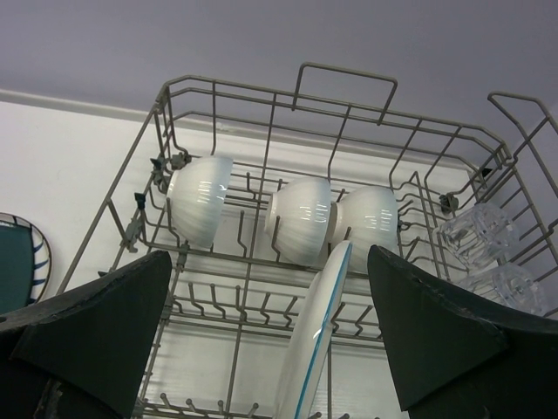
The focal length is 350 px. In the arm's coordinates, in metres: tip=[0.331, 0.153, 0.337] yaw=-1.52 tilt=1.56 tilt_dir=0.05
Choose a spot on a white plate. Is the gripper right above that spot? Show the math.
White plate: pixel (310, 338)
Where the gripper would land: (247, 401)
Offset right in the picture ≈ 0.035 m
Offset up in the picture ≈ -0.003 m
Picture right, in the arm's axes = (cos(yaw), sin(yaw)) = (cos(-1.52), sin(-1.52)) = (0.051, -0.999)
Picture up, in the arm's axes = (-sin(yaw), cos(yaw)) = (0.999, 0.051)
Move = offset right × picture right + offset up × picture up = 0.035 × (0.051, -0.999) + (-0.003) × (0.999, 0.051) = (-0.001, -0.035) m
Target = tip + move = (0.331, 0.153) + (-0.001, -0.035) = (0.330, 0.118) m
Distance to move = √((-0.001)² + (-0.035)²) = 0.035 m
Lined up (within 0.02 m)? 0.035 ≥ 0.02, so no
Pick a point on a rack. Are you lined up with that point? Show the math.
Rack: pixel (235, 288)
Where the gripper would land: (247, 401)
Offset right in the picture ≈ -0.022 m
Offset up in the picture ≈ 0.135 m
Picture right, in the arm's axes = (cos(yaw), sin(yaw)) = (cos(-1.52), sin(-1.52)) = (0.051, -0.999)
Picture up, in the arm's axes = (-sin(yaw), cos(yaw)) = (0.999, 0.051)
Move = offset right × picture right + offset up × picture up = -0.022 × (0.051, -0.999) + 0.135 × (0.999, 0.051) = (0.134, 0.029) m
Target = tip + move = (0.331, 0.153) + (0.134, 0.029) = (0.465, 0.182) m
Distance to move = √(0.134² + 0.029²) = 0.137 m
Lined up (within 0.02 m)? 0.137 ≥ 0.02, so no
